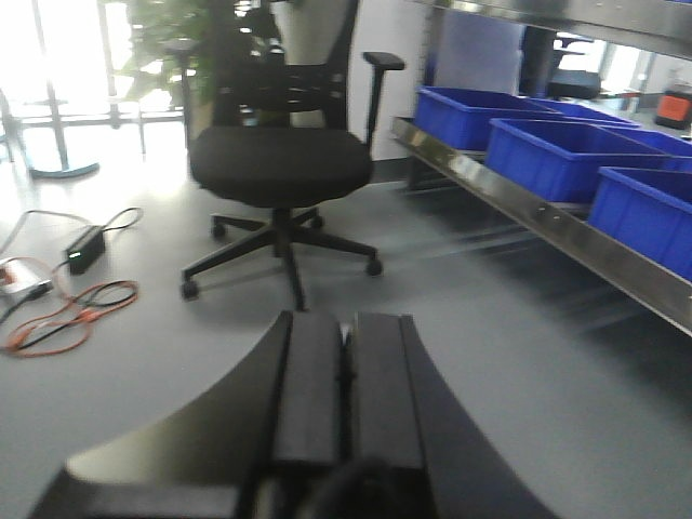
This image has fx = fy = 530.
1. Is the spot at 164,202 in excess of 1 m from the lens?
Yes.
2. Could you check which is nearer to the camera, the spot at 656,187 or the spot at 469,214?
The spot at 656,187.
3. Which of these is closer to the viewer: the spot at 615,469 or the spot at 447,133?
The spot at 615,469.
4. What's the depth to the spot at 600,15? Give it in meters. Round it.
1.3 m.
5. Could you tell me how far apart the spot at 469,214 and the spot at 447,133 really are? Give it in meters. Round it.
0.5 m.
6. At what distance from the camera does the spot at 613,41 appear? Give it in meters. Round it.
1.3 m.
